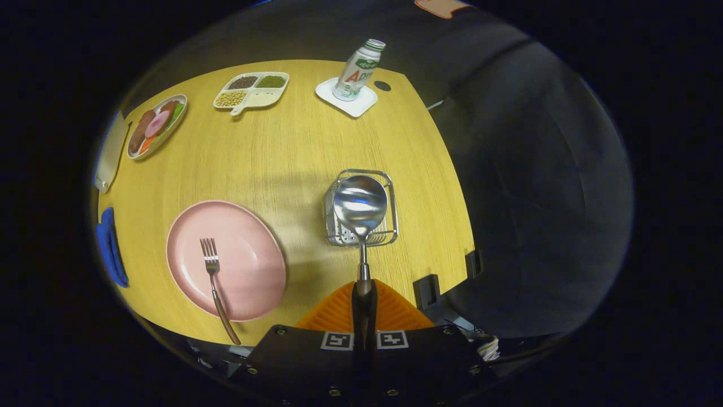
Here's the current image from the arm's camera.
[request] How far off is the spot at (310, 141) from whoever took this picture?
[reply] around 31 centimetres
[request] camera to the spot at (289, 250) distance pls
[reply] around 26 centimetres
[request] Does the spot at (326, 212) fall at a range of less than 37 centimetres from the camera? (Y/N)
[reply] Y
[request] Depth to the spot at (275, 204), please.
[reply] around 27 centimetres
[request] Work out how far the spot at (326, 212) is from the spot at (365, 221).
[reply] around 15 centimetres
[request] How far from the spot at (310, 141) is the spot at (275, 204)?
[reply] around 15 centimetres
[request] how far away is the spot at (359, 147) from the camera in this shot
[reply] around 35 centimetres
